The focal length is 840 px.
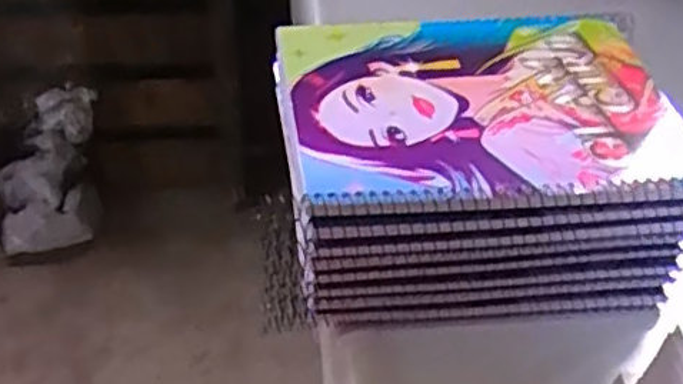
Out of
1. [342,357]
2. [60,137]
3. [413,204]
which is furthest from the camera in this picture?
[60,137]

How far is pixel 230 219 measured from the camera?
1.490 metres

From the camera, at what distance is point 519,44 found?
0.470m

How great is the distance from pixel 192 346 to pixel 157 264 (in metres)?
0.175

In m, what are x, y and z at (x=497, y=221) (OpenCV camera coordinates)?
(0.073, 0.014, 0.393)

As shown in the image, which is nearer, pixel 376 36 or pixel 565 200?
pixel 565 200

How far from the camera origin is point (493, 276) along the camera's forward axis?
0.427m

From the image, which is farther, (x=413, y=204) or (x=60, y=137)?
(x=60, y=137)

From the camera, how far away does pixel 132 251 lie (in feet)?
4.929

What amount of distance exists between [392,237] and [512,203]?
57 mm

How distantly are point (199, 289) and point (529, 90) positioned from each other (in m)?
1.127

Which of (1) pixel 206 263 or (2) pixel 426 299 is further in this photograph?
(1) pixel 206 263

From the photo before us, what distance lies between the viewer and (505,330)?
44.5 cm

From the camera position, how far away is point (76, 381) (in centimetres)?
136.9

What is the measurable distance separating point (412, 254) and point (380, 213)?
0.033 m

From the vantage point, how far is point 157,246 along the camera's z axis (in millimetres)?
1508

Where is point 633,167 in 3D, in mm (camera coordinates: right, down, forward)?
(139, -11, 403)

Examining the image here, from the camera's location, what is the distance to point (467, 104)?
1.421 ft

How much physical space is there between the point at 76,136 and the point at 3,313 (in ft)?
1.160

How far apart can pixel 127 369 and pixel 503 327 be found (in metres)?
1.095

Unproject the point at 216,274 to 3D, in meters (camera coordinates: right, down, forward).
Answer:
(-0.224, 0.149, 1.497)

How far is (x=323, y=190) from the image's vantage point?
37.8cm

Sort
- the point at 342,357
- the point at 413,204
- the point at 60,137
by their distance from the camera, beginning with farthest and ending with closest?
the point at 60,137 > the point at 342,357 > the point at 413,204
